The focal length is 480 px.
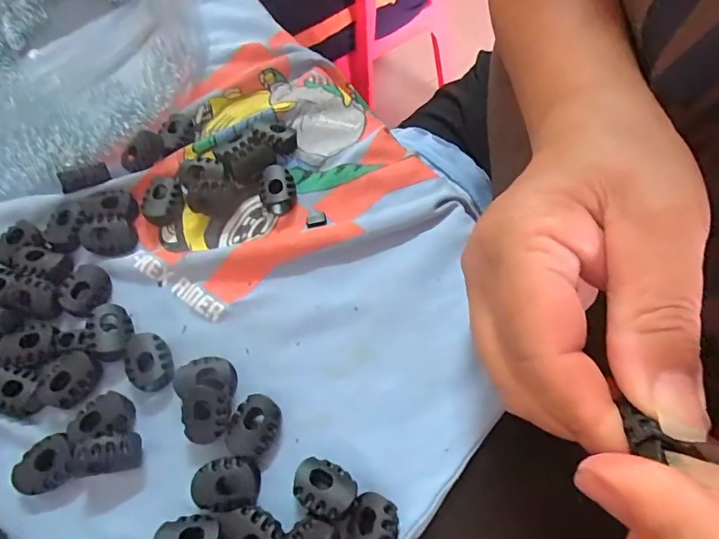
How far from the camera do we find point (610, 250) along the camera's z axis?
0.133m

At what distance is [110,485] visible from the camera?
0.567ft

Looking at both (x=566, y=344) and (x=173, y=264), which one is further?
(x=173, y=264)

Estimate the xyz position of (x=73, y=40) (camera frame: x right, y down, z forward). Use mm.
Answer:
(-163, -131, 274)

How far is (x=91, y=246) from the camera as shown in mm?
212

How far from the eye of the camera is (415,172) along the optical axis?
0.227 m

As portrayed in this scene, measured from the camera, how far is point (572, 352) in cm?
12.5

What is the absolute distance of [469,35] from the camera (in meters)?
1.020

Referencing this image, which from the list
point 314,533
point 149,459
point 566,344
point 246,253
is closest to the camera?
point 566,344

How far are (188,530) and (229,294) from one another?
0.297 feet

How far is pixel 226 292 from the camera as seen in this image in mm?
209

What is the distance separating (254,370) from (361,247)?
0.222 ft

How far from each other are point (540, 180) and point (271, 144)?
13.2cm

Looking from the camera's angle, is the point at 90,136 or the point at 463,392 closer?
the point at 463,392

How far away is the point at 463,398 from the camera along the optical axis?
0.176 metres

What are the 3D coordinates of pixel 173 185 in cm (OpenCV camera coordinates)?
(-8.6, -3.9, 22.2)

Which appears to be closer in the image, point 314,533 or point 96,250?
point 314,533

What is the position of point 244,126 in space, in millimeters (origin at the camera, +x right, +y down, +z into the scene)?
(-57, -71, 238)

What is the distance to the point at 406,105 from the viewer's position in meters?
1.063

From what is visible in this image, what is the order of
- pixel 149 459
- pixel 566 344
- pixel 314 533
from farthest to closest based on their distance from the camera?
pixel 149 459
pixel 314 533
pixel 566 344

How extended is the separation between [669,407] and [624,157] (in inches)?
2.74

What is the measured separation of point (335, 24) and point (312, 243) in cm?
72.1

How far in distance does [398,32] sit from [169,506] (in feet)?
3.039
